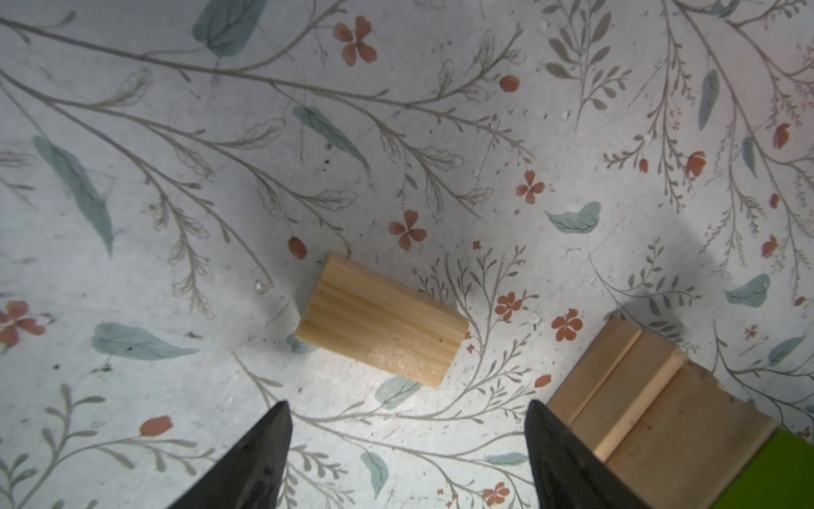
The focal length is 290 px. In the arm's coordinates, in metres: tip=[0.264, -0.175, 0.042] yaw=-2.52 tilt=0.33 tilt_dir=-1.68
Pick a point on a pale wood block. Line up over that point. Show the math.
Pale wood block: at (369, 319)
Spot straight below the gripper: (394, 383)
Offset right in the picture ~ -0.009 m
Offset up in the picture ~ 0.026 m
Picture right, in the arm's axes = (cos(yaw), sin(yaw)) = (cos(-2.52), sin(-2.52)) = (-0.813, -0.582)
Picture up, in the arm's axes = (-sin(yaw), cos(yaw)) = (0.582, -0.813)
Move = offset right * picture right + offset up * picture up = -0.009 * (-0.813, -0.582) + 0.026 * (0.582, -0.813) = (0.022, -0.016) m
Goal = tip + move = (0.264, -0.175) + (0.022, -0.016) = (0.286, -0.191) m
Length of the move = sqrt(0.022**2 + (-0.016)**2) = 0.027 m
Lined up to begin with (within 0.02 m)? 0.027 >= 0.02, so no
